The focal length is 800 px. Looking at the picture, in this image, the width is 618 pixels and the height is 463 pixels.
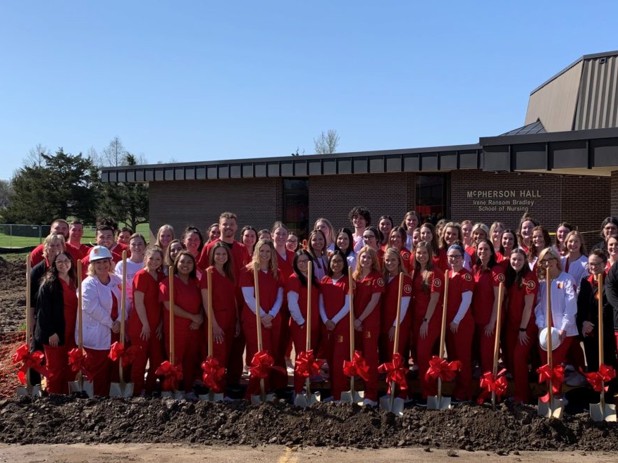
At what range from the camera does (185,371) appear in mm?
8027

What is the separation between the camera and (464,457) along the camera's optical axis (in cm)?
619

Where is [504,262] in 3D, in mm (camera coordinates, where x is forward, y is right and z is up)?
(7574, 1890, -305)

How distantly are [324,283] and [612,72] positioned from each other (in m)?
12.1

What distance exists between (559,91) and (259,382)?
587 inches

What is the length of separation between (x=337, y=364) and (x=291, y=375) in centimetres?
116

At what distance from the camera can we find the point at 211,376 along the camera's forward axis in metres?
7.44

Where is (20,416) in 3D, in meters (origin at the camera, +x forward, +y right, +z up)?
(7.31, -2.50, -1.62)

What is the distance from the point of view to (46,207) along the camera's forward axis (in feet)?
146

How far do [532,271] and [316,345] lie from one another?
2.20 m

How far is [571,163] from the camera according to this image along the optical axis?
537 inches

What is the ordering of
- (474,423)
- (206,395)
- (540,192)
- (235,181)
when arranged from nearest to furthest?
(474,423)
(206,395)
(540,192)
(235,181)

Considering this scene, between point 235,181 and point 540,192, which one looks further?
point 235,181

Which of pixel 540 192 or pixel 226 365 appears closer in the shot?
pixel 226 365

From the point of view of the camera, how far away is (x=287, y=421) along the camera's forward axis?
6869 mm

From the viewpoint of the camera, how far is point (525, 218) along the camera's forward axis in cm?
887

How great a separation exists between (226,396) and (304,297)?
1226 mm

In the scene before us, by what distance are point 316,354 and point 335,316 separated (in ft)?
1.48

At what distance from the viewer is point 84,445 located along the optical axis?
683 centimetres

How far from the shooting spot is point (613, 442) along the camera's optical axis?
623 centimetres

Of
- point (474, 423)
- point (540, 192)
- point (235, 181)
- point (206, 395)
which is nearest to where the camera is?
point (474, 423)

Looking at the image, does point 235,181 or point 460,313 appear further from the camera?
point 235,181

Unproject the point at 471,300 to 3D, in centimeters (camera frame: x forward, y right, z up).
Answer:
(751, 156, -66)
